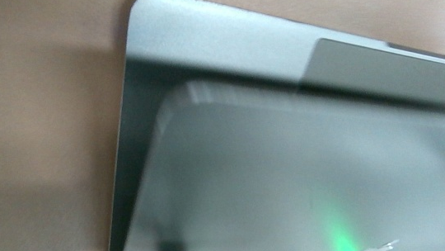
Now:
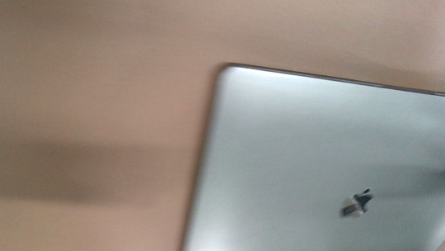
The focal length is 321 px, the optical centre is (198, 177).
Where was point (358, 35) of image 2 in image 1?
out of view
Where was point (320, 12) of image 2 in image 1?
out of view
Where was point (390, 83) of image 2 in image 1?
[398, 44]
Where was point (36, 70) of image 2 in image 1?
out of view
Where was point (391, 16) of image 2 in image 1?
out of view
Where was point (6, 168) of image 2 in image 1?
out of view
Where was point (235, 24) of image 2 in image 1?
out of view
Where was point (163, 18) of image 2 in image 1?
out of view
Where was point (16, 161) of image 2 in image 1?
out of view
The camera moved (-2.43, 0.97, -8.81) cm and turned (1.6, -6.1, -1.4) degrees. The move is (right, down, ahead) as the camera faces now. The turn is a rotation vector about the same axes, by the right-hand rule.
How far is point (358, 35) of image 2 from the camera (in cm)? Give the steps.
In image 1: out of view, so can't triangulate
Estimated depth ≈ 21.4 cm
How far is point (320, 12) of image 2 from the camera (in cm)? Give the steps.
In image 1: out of view, so can't triangulate
Estimated depth ≈ 20.0 cm
